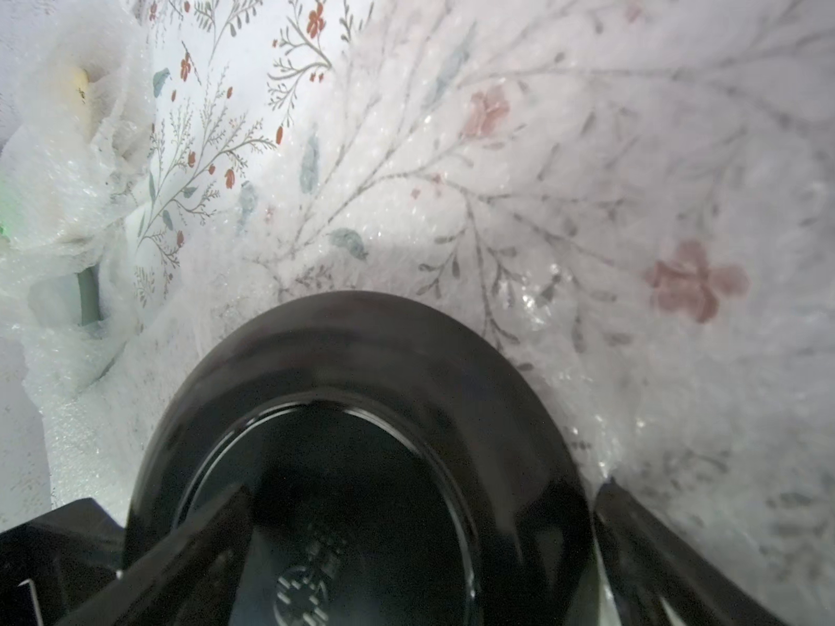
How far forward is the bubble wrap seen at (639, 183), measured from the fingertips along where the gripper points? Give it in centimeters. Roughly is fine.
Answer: Around 3 centimeters to go.
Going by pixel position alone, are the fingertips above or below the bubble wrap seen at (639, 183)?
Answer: The fingertips appear below the bubble wrap seen at (639, 183) in the 2D image.
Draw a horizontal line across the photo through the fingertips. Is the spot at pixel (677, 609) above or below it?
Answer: In the photo, the spot at pixel (677, 609) is below the fingertips.
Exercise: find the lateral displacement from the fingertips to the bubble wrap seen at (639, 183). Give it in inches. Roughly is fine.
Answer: About 2 inches right.
